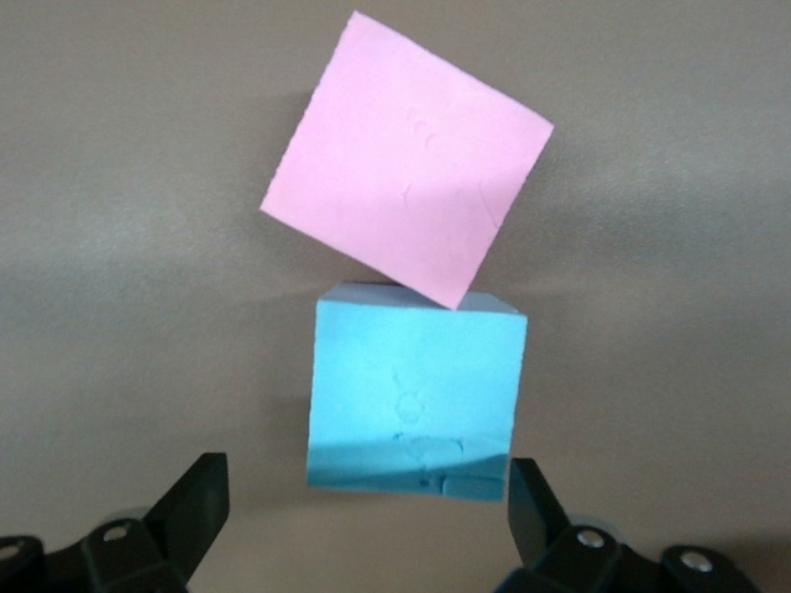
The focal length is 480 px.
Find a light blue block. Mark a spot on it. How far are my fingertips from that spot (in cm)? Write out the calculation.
Where the fingertips would meet: pixel (369, 482), depth ≈ 16.4 cm
Light blue block: pixel (415, 377), depth ≈ 14.2 cm
Ahead = object depth − fingertip depth = 14.2 − 16.4 = -2.2 cm
Right of the fingertips ≈ 1.5 cm
Down from the fingertips ≈ -4.0 cm
Straight-line distance = √(ahead² + right² + down²) = √((-2.2)² + 1.5² + (-4.0)²) = 4.8 cm
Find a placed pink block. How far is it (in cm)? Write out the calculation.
Pixel: (408, 161)
Edges: (307, 110), (506, 214)
Span in pixels = √((506 − 307)² + (214 − 110)²) = 225 px
Real span ≈ 6.2 cm
Depth = focal length × real span / span in pixels = 480 × 6.2 / 225 = 13.2 cm
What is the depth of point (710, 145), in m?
0.191
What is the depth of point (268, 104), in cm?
18.7
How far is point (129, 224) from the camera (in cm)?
19.2
